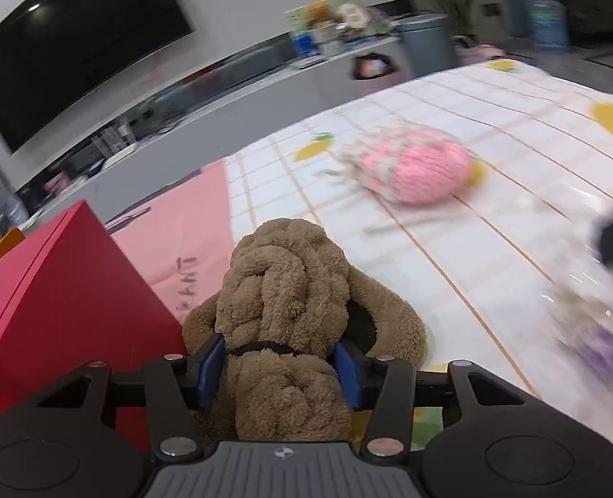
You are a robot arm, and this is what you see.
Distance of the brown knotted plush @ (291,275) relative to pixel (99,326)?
I get 0.084 m.
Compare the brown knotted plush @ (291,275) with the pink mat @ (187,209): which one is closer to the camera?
The brown knotted plush, it seems.
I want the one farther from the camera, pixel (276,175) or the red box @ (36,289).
Pixel (276,175) is more distant.
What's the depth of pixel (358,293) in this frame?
Estimated at 0.156 m.
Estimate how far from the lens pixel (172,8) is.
1.245 m, roughly.
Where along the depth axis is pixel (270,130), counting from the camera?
Roughly 1.532 m from the viewpoint.
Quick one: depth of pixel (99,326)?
Its depth is about 0.128 m.
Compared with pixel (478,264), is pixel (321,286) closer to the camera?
Yes
